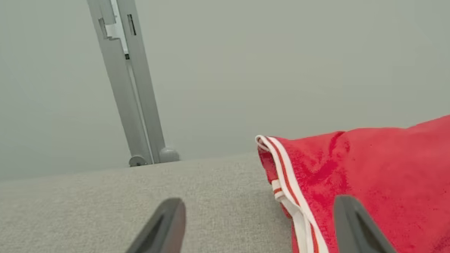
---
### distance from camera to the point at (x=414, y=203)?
24.1 cm

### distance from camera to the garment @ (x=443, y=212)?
22.9 cm

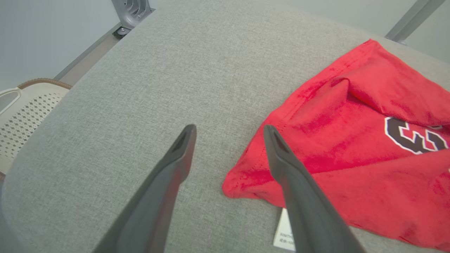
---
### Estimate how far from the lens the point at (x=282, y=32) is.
27.4 cm

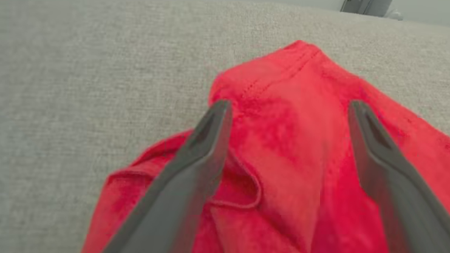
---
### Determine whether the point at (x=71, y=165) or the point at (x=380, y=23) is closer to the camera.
the point at (x=71, y=165)

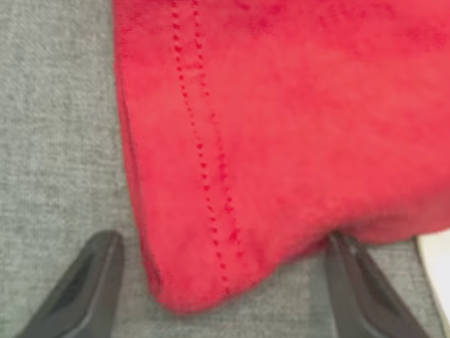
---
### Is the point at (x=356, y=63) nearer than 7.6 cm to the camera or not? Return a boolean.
false

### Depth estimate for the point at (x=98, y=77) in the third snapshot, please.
17.3 cm

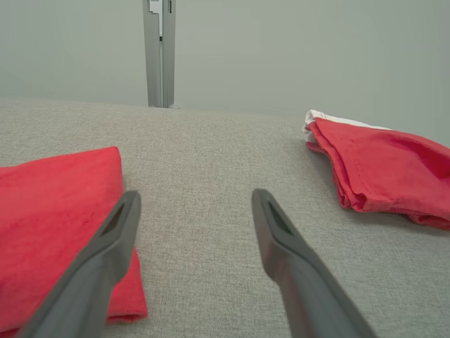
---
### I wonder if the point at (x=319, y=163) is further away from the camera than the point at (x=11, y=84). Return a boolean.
false

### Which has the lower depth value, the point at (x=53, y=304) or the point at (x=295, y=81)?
the point at (x=53, y=304)

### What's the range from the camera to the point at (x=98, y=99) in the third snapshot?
16.3 cm

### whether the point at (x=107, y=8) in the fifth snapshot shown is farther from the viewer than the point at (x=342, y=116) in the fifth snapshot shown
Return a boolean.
false

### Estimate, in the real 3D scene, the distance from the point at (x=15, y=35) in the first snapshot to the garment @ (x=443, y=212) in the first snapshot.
72.3 cm

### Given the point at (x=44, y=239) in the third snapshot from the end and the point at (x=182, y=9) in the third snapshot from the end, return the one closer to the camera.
the point at (x=44, y=239) in the third snapshot from the end

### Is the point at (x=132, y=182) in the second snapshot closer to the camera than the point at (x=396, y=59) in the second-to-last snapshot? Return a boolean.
false

